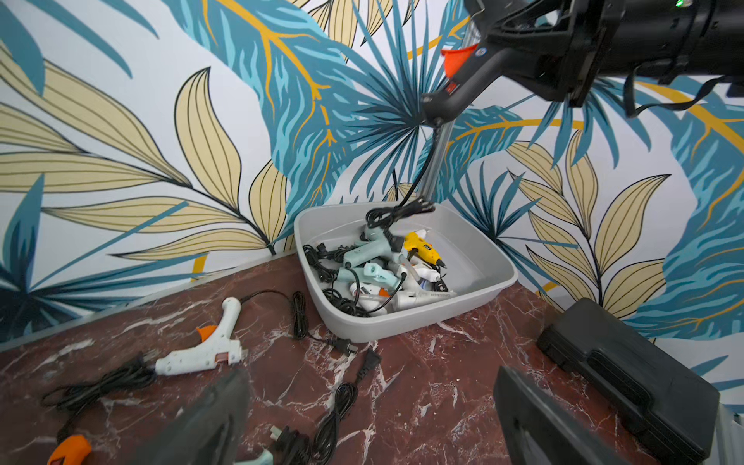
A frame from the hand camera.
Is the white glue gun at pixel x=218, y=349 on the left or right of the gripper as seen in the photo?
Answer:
Left.
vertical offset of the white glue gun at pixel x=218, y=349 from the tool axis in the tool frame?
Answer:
0.231 m down.
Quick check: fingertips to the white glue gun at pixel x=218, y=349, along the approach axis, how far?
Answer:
0.206 m.
